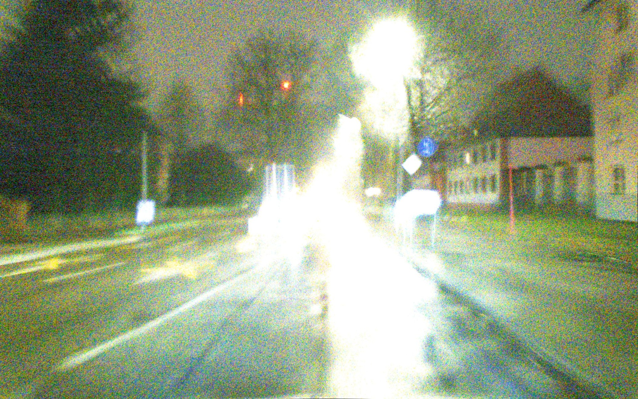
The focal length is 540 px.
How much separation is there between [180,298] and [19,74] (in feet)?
91.6

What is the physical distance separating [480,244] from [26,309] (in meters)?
13.7

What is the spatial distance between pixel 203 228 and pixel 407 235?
39.7 feet

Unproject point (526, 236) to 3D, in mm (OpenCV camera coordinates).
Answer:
(7000, 1346, 18609)

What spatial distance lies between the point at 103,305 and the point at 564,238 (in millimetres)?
14693

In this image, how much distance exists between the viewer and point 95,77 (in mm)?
29568

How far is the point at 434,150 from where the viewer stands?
1910cm

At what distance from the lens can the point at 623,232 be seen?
63.6 feet

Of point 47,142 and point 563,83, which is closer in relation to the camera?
point 47,142

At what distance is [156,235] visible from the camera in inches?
871

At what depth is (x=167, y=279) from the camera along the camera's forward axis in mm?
10058

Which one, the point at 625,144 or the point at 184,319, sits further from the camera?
the point at 625,144

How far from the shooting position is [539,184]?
131ft

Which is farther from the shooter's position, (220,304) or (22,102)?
(22,102)

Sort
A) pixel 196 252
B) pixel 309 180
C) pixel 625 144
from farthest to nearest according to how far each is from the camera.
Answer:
pixel 625 144
pixel 309 180
pixel 196 252

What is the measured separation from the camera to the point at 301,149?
25.0 m

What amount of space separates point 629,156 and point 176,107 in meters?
40.9

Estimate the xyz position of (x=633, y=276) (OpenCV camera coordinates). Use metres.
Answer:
(5.97, 1.47, 10.35)

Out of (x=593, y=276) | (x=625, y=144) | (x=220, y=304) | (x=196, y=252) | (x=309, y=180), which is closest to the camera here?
(x=220, y=304)

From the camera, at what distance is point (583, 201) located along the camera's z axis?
33.0m

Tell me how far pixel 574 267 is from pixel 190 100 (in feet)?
159

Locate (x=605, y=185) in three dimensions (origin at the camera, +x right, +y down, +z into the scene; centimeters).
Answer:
(1597, -58, 3043)

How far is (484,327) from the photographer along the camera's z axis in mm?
7084
